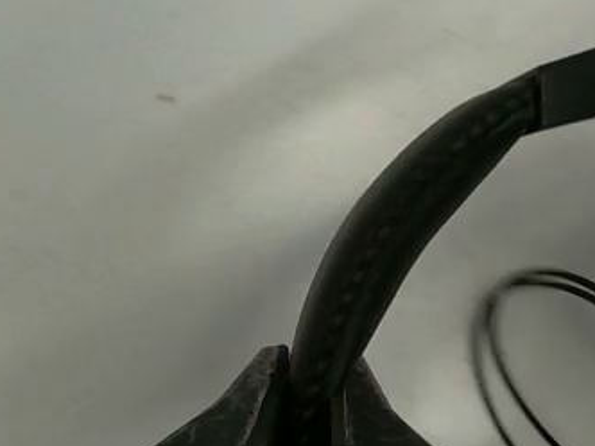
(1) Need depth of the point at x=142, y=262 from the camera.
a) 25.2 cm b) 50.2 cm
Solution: a
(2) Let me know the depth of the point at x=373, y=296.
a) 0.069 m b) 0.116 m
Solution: b
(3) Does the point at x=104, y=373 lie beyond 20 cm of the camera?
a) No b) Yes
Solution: b
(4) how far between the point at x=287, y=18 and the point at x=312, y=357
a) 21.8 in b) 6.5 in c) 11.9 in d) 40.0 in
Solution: b
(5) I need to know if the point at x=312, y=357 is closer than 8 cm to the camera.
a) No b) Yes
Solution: a
